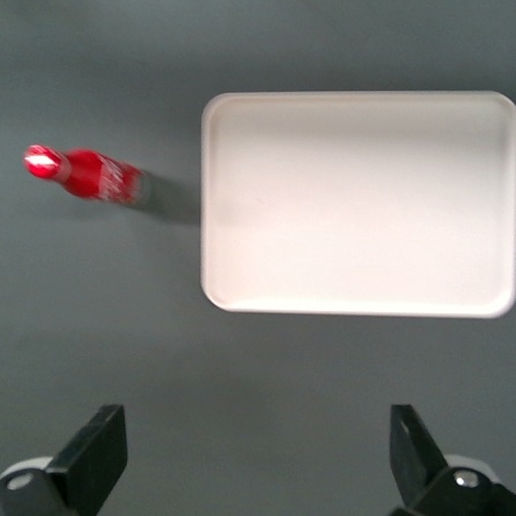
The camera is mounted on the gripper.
- wrist cam: the bottle above or below the jaws' center line, how far
Use millimetres.
= up 100
- Left or right: where is the bottle relative to the jaws?
= left
- Along the line the hand is pointing, how far ahead of the fingertips does the bottle lie, in millimetres? Leave out the unit.
= 309
